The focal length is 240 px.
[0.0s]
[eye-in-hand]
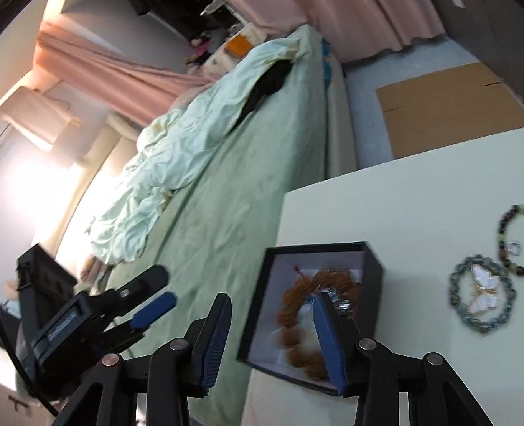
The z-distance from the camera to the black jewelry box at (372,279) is 17 cm.
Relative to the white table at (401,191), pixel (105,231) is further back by 85 cm.
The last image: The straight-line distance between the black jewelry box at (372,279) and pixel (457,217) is 10 cm.
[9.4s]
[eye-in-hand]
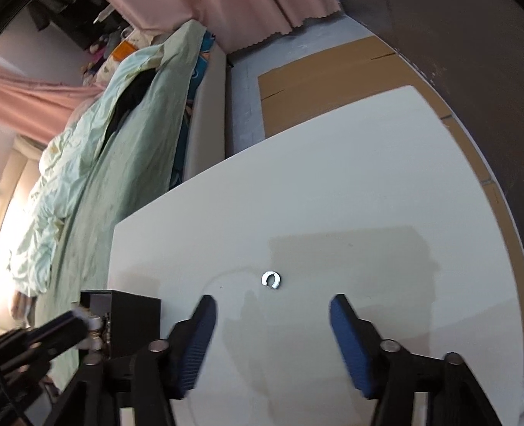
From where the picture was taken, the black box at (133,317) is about 18 cm away.
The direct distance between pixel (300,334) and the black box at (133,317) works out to 15 cm.
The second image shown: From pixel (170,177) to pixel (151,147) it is 9 cm.
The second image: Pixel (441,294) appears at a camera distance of 10 cm.
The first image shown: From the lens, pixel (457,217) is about 16 cm away.
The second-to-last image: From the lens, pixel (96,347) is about 15 cm away.
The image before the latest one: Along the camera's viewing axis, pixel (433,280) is 15 cm out.
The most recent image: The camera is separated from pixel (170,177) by 54 cm.
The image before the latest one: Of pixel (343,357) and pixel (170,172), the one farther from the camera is pixel (170,172).
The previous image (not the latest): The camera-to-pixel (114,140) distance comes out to 198 cm.
